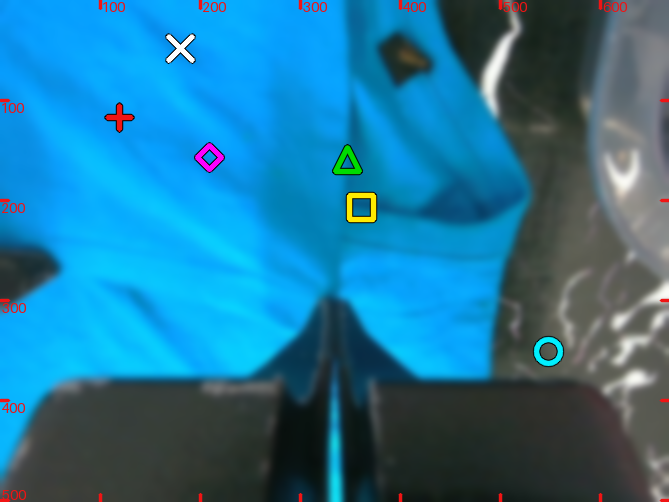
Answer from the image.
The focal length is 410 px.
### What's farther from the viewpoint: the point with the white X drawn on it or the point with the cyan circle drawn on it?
the point with the cyan circle drawn on it

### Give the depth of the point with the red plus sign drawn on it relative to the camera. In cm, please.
17.3cm

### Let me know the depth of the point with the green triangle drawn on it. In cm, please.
16.8cm

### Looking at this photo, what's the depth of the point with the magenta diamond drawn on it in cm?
17.0cm

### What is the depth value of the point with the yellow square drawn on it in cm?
17.8cm

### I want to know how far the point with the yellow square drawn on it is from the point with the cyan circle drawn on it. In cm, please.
11.5cm

